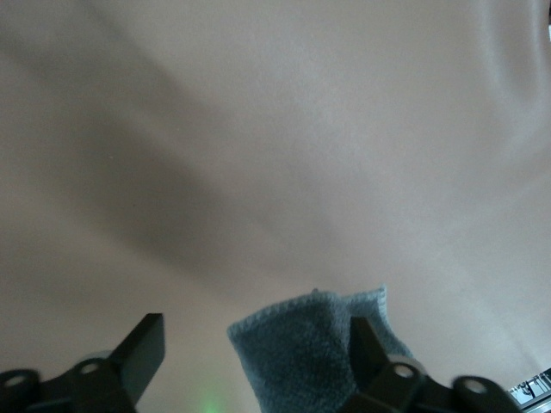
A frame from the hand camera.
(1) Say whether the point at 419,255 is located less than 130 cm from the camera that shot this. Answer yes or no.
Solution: yes
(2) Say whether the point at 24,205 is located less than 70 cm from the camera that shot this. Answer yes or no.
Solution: yes
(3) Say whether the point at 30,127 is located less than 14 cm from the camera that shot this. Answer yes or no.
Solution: no
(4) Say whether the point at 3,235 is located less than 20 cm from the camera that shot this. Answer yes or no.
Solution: no
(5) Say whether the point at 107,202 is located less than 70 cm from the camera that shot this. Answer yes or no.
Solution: yes
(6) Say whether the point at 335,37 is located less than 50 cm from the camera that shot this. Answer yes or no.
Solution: yes
